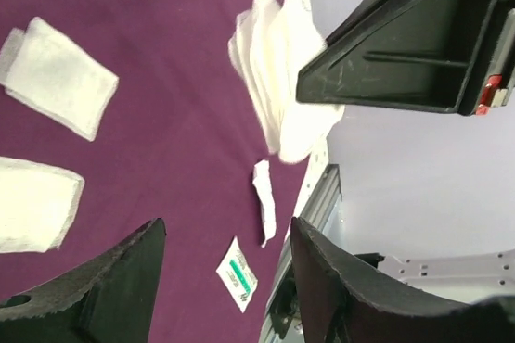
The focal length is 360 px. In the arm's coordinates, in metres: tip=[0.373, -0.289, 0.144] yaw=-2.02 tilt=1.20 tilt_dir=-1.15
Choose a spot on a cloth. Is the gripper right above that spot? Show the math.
Cloth: at (10, 205)
Where the gripper would land: (42, 196)
Gap right in the image: about -0.019 m
Gap up in the image: about -0.002 m
Image right, in the arm's axes = (cos(yaw), sin(yaw)) = (cos(-2.02), sin(-2.02)) = (-0.434, -0.901)
Image up, in the arm's axes = (-sin(yaw), cos(yaw)) = (0.901, -0.434)
Move = gap right * image right + gap up * image up = -0.019 * (-0.434, -0.901) + (-0.002) * (0.901, -0.434) = (0.006, 0.018) m
New position = tip + move = (0.373, -0.289) + (0.006, 0.018) = (0.379, -0.271) m
Distance to move = sqrt(0.006^2 + 0.018^2) = 0.019 m
Lined up (within 0.02 m)? 0.019 < 0.02, so yes
